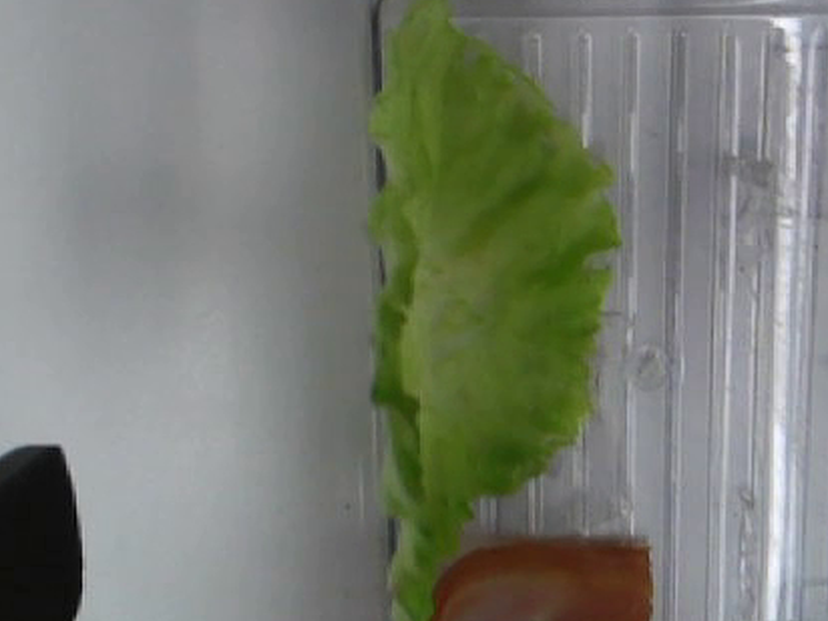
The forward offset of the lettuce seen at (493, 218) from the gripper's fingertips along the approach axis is 10cm.
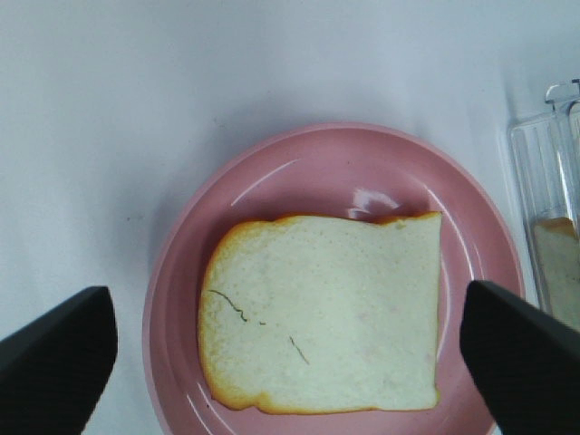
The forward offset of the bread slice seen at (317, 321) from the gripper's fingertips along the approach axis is 10cm.
